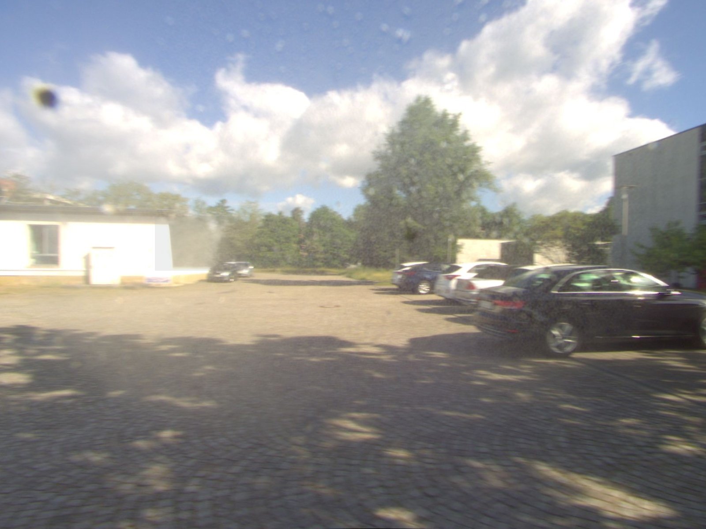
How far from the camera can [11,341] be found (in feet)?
29.4

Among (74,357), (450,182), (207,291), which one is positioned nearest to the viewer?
(74,357)

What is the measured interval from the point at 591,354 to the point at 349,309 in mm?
8390

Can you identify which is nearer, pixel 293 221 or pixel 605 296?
pixel 605 296

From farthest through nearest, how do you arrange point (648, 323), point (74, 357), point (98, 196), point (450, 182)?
point (98, 196)
point (450, 182)
point (74, 357)
point (648, 323)

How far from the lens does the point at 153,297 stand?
18.6m

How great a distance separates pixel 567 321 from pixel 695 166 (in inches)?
805

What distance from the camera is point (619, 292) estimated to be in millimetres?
6904

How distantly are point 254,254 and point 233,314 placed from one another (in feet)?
209

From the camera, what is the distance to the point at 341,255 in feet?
249

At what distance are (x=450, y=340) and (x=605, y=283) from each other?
2962 millimetres

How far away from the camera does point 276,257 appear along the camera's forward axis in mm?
73823

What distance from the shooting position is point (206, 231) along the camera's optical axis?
36.2 metres

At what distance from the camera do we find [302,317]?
12584 millimetres

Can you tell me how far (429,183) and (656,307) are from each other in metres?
20.2

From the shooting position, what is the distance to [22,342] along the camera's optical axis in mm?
8803

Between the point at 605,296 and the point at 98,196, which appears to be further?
the point at 98,196

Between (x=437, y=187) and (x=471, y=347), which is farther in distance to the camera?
(x=437, y=187)

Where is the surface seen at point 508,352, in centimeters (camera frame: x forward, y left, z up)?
(735, -269, -147)

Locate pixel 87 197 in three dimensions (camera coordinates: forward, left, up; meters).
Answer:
(70.71, 41.72, 10.13)

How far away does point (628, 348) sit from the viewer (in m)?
7.47

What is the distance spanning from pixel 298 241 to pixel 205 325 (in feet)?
226

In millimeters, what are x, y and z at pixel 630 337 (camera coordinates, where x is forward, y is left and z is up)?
(6819, -4521, -1137)
